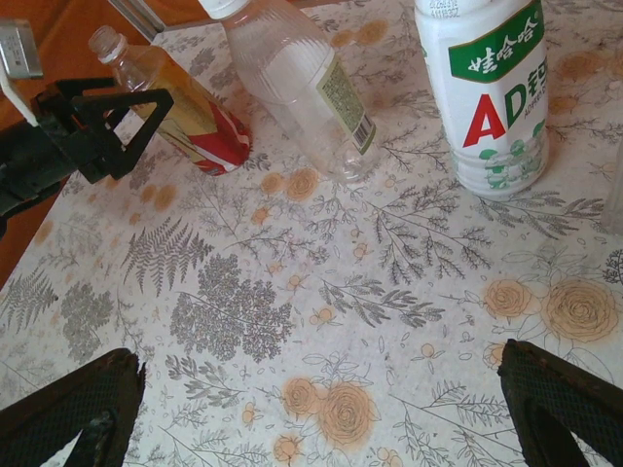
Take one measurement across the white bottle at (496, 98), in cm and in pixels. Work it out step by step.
True size ≈ 6.3 cm
Edges: (436, 101), (548, 96)
Size in pixels = √((548 − 436)² + (101 − 96)²) = 112 px
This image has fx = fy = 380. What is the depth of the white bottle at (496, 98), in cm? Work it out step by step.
Depth = focal length × true size / size in pixels = 380 × 6.3 / 112 = 21.4 cm
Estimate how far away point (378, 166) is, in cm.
35.6
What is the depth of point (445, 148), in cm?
32.9
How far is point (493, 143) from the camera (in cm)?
22.9
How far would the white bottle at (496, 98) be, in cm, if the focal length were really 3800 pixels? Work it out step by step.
Depth = focal length × true size / size in pixels = 3800 × 6.3 / 112 = 213.8 cm
